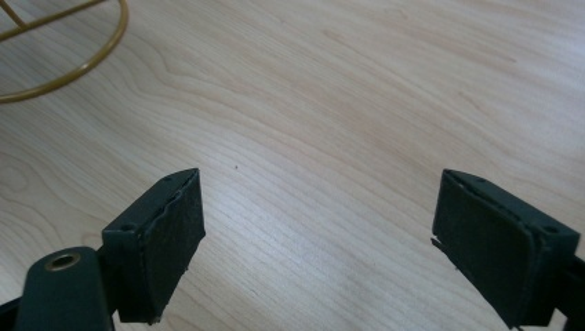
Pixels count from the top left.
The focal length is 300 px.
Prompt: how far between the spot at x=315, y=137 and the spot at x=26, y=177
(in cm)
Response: 18.2 cm

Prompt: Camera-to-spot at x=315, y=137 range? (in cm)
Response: 19.8 cm

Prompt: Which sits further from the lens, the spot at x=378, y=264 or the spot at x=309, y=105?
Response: the spot at x=309, y=105

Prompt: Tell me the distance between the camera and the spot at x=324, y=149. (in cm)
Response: 19.4 cm

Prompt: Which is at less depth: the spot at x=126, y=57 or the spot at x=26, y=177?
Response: the spot at x=26, y=177

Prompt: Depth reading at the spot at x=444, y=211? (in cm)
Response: 9.1 cm

